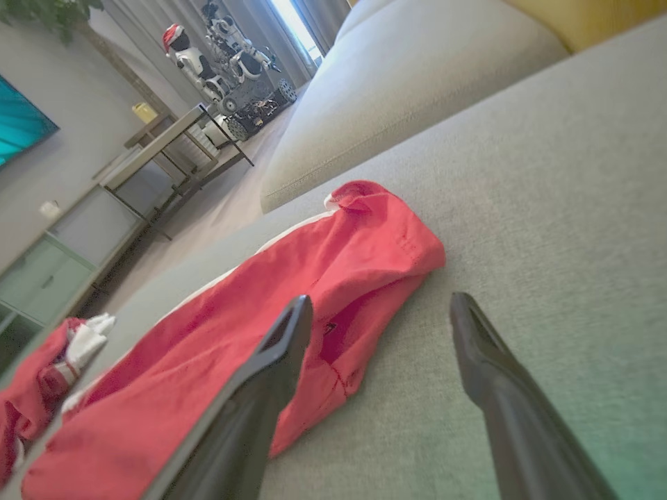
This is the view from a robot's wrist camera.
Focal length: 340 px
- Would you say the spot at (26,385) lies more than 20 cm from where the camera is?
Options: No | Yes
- Yes
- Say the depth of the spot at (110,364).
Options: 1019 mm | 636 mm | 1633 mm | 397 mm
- 397 mm
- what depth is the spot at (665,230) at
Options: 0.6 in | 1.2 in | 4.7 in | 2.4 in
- 4.7 in
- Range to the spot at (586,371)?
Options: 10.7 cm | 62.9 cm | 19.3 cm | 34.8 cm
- 10.7 cm
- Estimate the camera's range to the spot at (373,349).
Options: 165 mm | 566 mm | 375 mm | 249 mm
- 165 mm
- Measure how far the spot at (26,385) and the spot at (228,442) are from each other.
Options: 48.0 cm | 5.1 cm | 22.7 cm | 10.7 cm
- 48.0 cm
